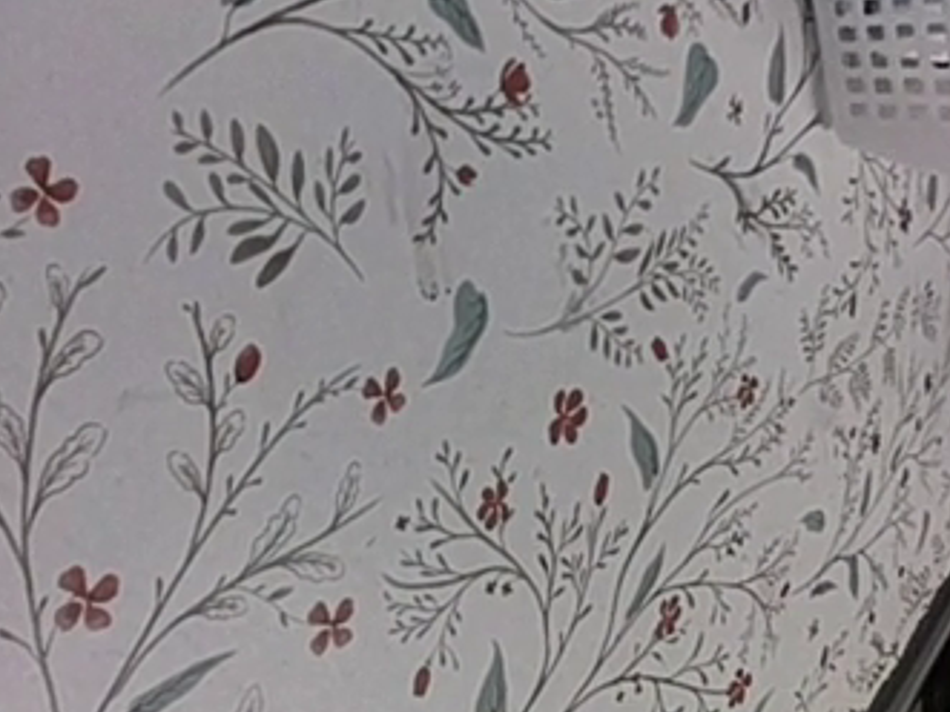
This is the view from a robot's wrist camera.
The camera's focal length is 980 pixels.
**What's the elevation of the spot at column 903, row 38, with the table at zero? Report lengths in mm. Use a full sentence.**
Measured up from the table, the spot at column 903, row 38 is at 48 millimeters.

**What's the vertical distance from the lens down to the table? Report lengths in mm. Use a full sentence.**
The lens's height over the table is 172 millimeters.

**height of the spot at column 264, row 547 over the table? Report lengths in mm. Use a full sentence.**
The spot at column 264, row 547 is 0 millimeters above the table.

